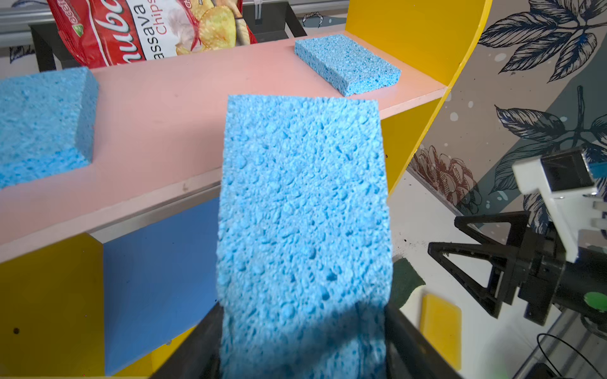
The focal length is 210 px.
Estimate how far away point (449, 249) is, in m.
0.24
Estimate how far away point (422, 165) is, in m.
0.76
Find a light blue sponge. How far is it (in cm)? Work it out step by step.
Location: (304, 246)
Edges: (218, 237), (390, 237)
Size in pixels = 390 − 218 = 172 px
True size ≈ 7.1 cm
Depth = focal length × true size / size in pixels = 210 × 7.1 / 172 = 8.7 cm
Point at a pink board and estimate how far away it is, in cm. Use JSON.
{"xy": [163, 100], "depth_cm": 20.3}
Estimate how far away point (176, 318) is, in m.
0.32
